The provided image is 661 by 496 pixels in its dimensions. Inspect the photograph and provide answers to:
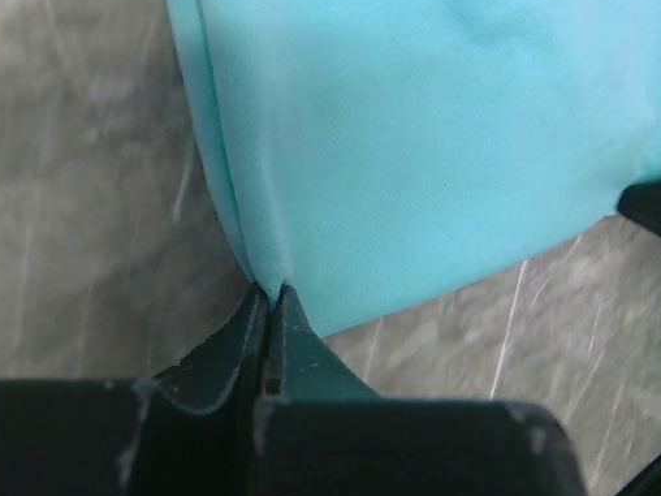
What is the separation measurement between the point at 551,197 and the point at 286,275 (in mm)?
123

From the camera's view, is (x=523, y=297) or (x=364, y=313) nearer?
(x=364, y=313)

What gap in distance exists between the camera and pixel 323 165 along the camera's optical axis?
0.153 metres

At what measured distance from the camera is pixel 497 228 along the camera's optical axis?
199mm

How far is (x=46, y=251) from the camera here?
0.381ft

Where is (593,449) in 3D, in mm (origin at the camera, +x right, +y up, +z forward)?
(154, -118, 310)

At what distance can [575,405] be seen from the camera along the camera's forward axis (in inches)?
11.19

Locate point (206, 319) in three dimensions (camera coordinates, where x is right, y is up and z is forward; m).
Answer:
(-0.036, -0.021, 0.145)

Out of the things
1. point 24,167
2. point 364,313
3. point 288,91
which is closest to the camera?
point 24,167

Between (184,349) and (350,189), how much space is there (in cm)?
6.9

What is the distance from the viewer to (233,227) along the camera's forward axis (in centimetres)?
14.2

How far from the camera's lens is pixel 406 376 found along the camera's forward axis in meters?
0.200

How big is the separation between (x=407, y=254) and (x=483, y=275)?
0.044 meters

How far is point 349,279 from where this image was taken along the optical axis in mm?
166

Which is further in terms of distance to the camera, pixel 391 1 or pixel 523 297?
pixel 523 297

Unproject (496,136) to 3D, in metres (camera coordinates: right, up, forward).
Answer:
(0.060, 0.041, 0.189)

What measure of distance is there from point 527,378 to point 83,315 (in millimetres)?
206

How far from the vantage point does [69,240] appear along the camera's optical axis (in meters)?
0.119

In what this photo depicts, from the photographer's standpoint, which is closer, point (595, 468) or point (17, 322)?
point (17, 322)

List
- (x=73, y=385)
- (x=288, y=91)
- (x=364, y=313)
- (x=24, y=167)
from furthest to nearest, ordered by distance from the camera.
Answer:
(x=364, y=313)
(x=288, y=91)
(x=24, y=167)
(x=73, y=385)

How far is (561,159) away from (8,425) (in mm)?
216

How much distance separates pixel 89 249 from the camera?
0.122 metres

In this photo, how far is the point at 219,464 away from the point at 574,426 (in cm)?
28.8
